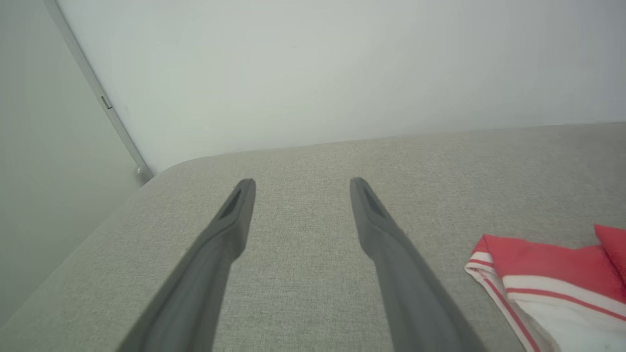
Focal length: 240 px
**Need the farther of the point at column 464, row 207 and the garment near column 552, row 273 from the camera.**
The point at column 464, row 207.

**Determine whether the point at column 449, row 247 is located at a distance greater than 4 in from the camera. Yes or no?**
Yes.

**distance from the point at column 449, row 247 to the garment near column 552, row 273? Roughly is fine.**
7 cm.

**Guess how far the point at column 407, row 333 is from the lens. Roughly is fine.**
6 cm.

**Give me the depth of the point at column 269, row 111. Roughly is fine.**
64 cm.

